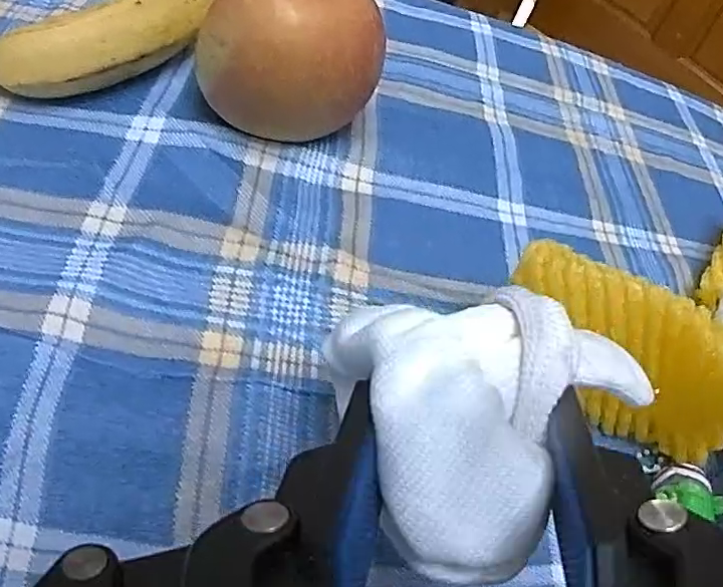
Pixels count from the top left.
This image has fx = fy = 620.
Operator: Need depth of the spot at pixel (578, 187) from the camera.
Robot: 27.0 centimetres
Operator: Need depth of the spot at pixel (212, 90) from the camera.
Robot: 20.6 centimetres
Operator: Need depth of the spot at pixel (538, 15) from the camera.
Robot: 157.3 centimetres
